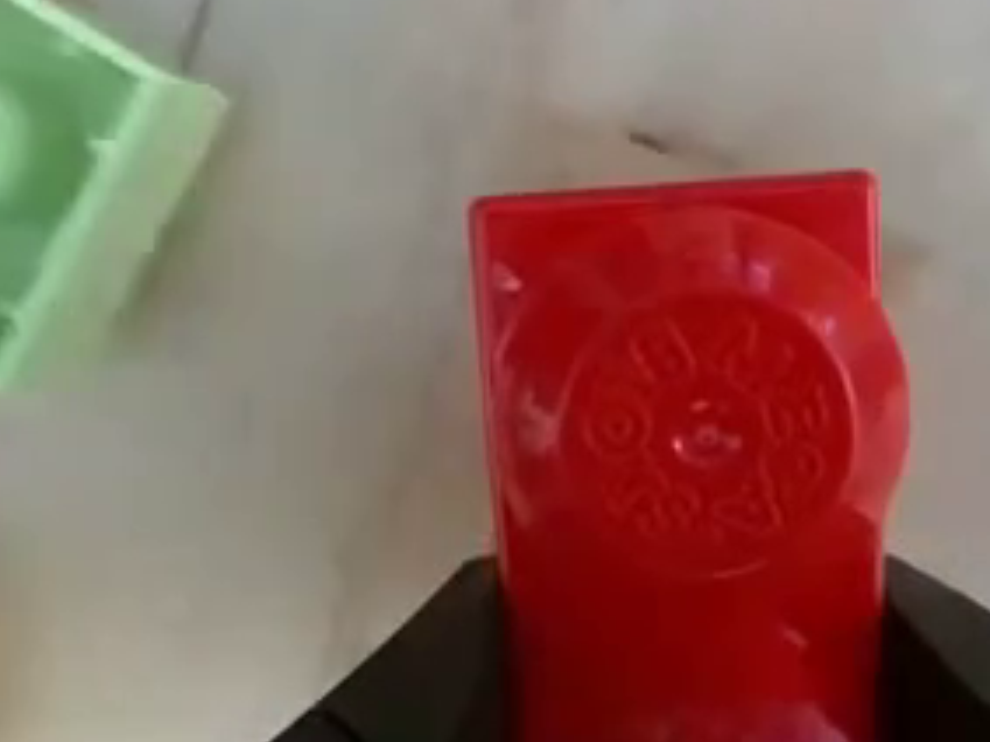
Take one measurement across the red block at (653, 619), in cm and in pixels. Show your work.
Actual size ≈ 2.5 cm
Endpoints: (513, 630), (883, 602)
Size in the image = √((883 - 513)² + (630 - 602)²) = 371 px
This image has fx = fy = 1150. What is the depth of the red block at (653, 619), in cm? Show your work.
Depth = focal length × actual size / size in the image = 1150 × 2.5 / 371 = 7.7 cm
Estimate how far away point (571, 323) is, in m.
0.070
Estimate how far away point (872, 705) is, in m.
0.089
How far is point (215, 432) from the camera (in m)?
0.120
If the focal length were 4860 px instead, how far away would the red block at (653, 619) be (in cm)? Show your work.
Depth = focal length × actual size / size in the image = 4860 × 2.5 / 371 = 32.7 cm
